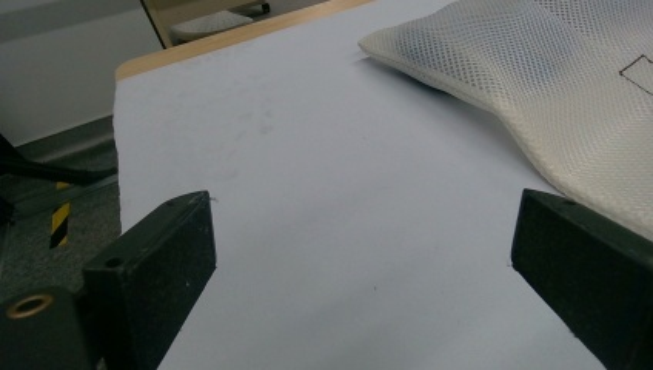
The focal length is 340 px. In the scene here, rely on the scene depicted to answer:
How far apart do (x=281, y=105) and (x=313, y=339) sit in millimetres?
205

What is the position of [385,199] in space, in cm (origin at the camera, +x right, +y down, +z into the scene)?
(3.8, 0.9, 21.5)

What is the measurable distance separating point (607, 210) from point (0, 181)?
1.74 metres

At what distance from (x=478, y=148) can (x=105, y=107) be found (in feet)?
5.25

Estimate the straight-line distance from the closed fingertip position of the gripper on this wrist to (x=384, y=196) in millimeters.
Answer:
108

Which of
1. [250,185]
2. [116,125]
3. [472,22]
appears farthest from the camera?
[116,125]

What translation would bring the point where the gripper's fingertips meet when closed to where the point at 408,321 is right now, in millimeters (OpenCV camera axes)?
(31, 59, 50)

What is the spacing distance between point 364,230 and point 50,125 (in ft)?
5.46

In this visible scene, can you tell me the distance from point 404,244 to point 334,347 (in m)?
0.07

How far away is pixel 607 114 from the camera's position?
0.776 feet

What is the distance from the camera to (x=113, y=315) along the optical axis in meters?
0.06

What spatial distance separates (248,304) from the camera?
0.588 feet

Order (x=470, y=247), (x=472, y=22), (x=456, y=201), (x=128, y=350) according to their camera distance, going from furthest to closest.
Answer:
1. (x=472, y=22)
2. (x=456, y=201)
3. (x=470, y=247)
4. (x=128, y=350)

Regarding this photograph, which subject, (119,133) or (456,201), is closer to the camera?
(456,201)

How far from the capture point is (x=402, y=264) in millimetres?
184

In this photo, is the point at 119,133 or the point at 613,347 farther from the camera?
the point at 119,133

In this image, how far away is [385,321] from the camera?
164 mm

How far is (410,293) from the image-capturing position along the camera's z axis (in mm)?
172

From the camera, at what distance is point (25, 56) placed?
1.21m

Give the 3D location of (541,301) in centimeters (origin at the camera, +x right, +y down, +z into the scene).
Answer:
(10.5, 5.7, 16.2)

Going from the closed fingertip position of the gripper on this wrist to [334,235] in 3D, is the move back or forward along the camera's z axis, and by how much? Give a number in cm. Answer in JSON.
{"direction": "forward", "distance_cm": 8.9}

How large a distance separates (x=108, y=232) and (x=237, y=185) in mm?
997

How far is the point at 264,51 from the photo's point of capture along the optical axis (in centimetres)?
38.0

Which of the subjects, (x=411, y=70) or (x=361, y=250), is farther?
(x=411, y=70)

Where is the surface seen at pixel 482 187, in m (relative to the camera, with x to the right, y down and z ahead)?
(0.100, 0.001, 0.213)

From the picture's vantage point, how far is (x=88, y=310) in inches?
2.38

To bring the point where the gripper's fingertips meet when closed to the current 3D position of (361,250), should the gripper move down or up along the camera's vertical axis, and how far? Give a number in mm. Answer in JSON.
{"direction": "down", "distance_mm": 30}
